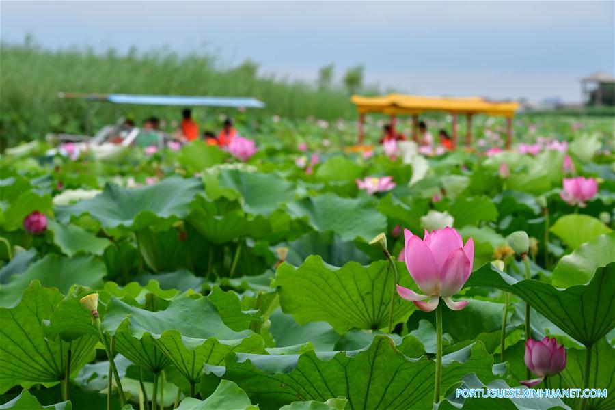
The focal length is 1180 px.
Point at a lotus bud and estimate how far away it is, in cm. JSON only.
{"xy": [544, 359], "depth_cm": 224.0}
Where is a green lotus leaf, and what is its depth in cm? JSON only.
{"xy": [135, 203], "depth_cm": 375.1}
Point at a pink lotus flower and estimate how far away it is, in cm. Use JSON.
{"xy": [437, 267], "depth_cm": 205.6}
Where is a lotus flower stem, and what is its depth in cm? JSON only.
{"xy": [527, 309], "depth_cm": 235.3}
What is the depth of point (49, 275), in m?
3.145
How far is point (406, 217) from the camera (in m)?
3.626
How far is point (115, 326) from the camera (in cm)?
215.4
